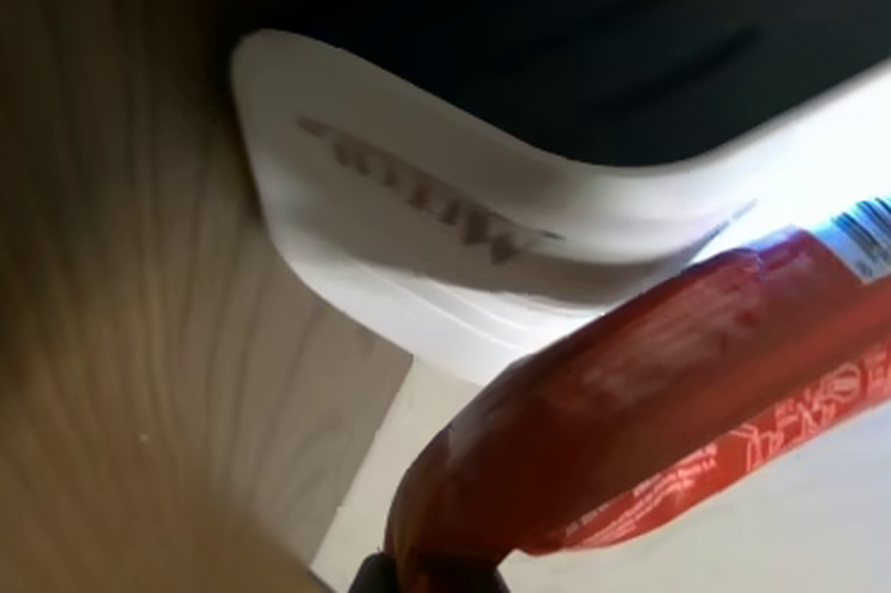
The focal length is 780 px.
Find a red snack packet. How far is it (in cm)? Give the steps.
Location: (861, 302)
Edges: (647, 293), (744, 472)
Span in the image = √((744 - 647)² + (472 - 293)²) = 204 px
Actual span ≈ 2.2 cm
Depth = focal length · actual span / span in the image = 780 · 2.2 / 204 = 8.4 cm
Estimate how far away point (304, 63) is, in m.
0.096
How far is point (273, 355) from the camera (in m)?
0.239
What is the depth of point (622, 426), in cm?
7.8
